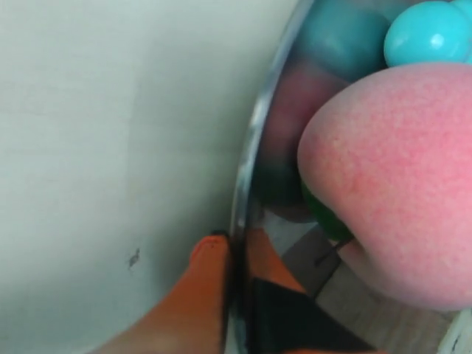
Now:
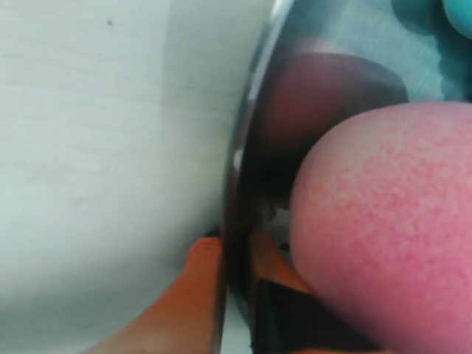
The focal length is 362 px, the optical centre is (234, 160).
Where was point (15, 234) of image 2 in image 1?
out of view
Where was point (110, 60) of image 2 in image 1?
out of view
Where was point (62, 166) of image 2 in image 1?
out of view
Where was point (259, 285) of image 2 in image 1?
on the gripper
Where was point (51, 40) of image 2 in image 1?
out of view
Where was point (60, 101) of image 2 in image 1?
out of view
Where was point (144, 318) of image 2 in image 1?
on the gripper
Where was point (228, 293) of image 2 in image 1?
on the gripper
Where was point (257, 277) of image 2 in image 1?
on the gripper
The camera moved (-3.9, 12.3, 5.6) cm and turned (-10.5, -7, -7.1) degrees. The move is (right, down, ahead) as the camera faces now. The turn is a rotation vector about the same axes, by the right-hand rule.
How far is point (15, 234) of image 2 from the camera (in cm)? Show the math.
In image 1: out of view, so can't triangulate
Depth by eye ≈ 9.7 cm
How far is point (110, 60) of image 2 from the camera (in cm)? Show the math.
In image 1: out of view, so can't triangulate
Depth by eye ≈ 9.4 cm
